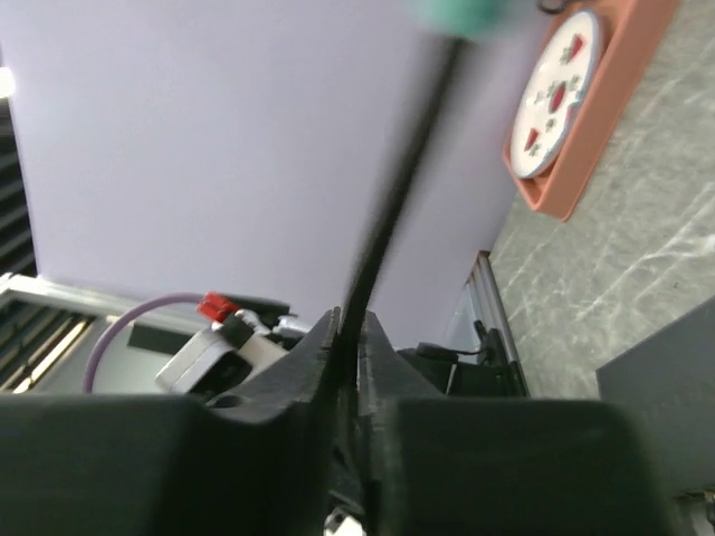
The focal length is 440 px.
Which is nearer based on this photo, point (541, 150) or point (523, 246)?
point (541, 150)

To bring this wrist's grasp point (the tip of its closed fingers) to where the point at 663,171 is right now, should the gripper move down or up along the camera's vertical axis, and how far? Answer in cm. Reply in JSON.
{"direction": "up", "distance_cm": 9.9}

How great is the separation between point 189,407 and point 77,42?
886 mm

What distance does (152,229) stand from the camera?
2.856ft

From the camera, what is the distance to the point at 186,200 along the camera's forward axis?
827 millimetres

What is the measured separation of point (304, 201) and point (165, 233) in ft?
0.985

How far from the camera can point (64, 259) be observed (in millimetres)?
941

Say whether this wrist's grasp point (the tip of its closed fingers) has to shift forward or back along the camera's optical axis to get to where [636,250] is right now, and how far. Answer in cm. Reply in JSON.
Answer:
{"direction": "forward", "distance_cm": 23.4}

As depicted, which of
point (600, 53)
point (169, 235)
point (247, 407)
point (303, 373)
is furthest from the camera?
point (169, 235)

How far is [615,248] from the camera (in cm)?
41.6

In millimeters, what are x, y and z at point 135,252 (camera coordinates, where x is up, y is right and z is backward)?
(26, -477, -906)

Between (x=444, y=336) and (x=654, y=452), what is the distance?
64.5cm

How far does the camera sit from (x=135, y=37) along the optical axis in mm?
685

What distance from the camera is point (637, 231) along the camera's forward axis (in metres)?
0.387

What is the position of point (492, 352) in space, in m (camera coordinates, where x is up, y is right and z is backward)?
(-0.125, 0.182, -0.630)

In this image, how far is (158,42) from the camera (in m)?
0.685

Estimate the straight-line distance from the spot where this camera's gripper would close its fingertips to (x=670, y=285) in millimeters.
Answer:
304

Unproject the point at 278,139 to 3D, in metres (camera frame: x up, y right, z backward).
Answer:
(0.215, -0.147, -0.744)

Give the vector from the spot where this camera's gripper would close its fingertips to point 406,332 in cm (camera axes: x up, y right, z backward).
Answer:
(-12.2, 9.1, -78.3)

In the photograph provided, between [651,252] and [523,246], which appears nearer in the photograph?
[651,252]

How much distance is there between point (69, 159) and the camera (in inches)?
32.03

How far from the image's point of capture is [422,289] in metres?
0.873

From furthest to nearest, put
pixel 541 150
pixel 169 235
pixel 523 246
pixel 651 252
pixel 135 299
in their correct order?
pixel 135 299
pixel 169 235
pixel 523 246
pixel 541 150
pixel 651 252

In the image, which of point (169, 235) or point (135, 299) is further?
point (135, 299)

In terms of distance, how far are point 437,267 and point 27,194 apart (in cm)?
82.6

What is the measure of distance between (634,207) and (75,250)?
3.311 ft

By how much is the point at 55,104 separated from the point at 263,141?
37.6cm
